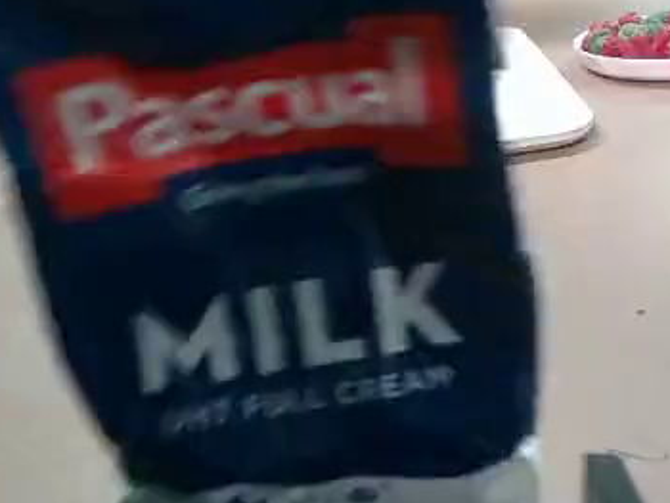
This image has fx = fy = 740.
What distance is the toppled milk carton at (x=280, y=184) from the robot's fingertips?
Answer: The gap is 8.9 cm.
